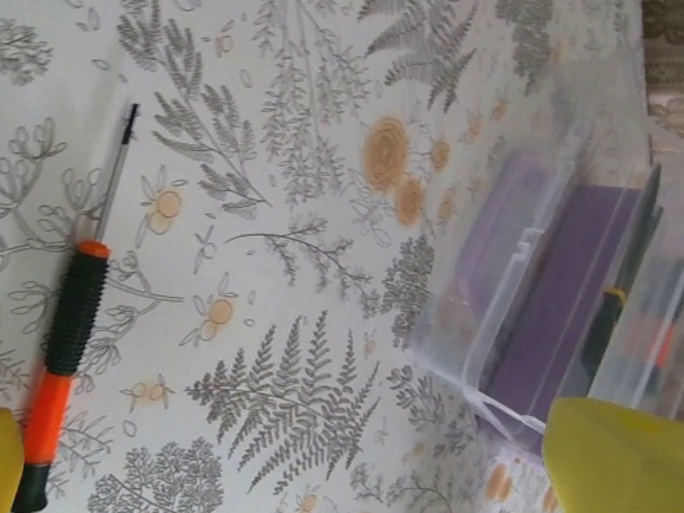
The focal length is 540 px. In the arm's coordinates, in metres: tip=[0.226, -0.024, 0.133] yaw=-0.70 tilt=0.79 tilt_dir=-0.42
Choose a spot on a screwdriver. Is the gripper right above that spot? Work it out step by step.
Screwdriver: at (78, 307)
Spot straight below the gripper: (26, 273)
Error right in the picture ≈ 0.012 m
Error up in the picture ≈ -0.012 m
Picture right, in the arm's axes = (cos(yaw), sin(yaw)) = (cos(-0.70), sin(-0.70)) = (0.765, -0.644)
Picture up, in the arm's axes = (-sin(yaw), cos(yaw)) = (0.644, 0.765)
Move = error right · picture right + error up · picture up = 0.012 · (0.765, -0.644) + (-0.012) · (0.644, 0.765) = (0.001, -0.017) m
Target = tip + move = (0.226, -0.024) + (0.001, -0.017) = (0.227, -0.041) m
Distance to move = √(0.001² + (-0.017)²) = 0.017 m
Lined up (within 0.02 m)? 0.017 < 0.02, so yes
